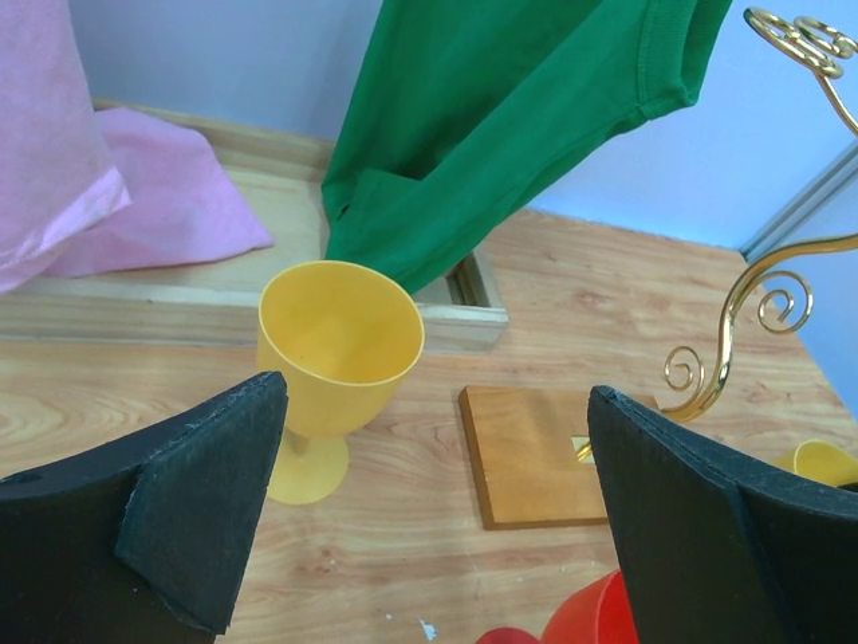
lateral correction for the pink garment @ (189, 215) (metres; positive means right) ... -0.229
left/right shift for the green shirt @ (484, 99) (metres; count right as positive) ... 0.031
